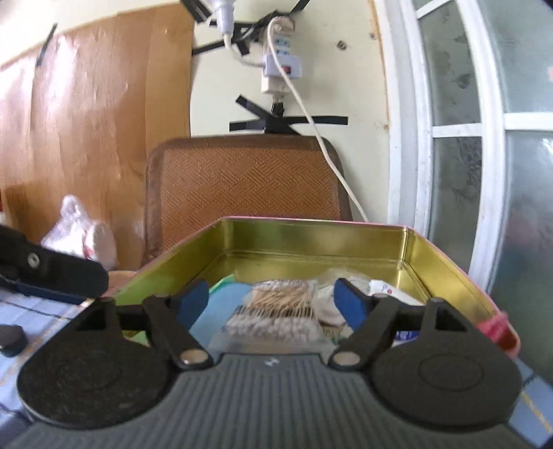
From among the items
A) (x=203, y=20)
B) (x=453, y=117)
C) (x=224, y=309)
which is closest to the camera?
(x=224, y=309)

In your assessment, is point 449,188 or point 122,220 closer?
point 449,188

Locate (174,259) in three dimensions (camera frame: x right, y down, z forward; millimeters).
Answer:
(-105, 42, 269)

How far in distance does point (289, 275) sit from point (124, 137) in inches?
15.36

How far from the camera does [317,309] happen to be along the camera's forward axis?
180 mm

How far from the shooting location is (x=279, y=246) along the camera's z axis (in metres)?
0.406

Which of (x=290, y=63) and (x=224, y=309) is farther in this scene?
(x=290, y=63)

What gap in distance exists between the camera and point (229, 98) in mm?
435

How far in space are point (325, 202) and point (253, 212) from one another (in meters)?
0.128

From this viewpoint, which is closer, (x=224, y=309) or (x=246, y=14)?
(x=224, y=309)

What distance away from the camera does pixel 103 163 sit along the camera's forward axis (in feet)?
1.384

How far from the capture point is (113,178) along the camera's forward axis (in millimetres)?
432

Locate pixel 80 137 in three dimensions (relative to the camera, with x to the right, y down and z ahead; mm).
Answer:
(-382, -171, 400)

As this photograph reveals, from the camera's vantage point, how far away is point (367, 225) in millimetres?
374

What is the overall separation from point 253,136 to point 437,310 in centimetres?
41.8

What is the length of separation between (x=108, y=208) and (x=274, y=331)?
0.440m

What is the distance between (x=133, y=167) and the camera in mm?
435

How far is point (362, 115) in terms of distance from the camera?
476 millimetres

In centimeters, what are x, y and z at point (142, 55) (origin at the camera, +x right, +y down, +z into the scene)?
(-24.7, -32.3, 38.0)

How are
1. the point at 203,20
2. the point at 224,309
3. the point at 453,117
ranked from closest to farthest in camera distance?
the point at 224,309
the point at 453,117
the point at 203,20

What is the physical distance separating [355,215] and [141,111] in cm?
45.6

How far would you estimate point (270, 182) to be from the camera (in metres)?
0.434

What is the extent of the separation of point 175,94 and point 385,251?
456 mm
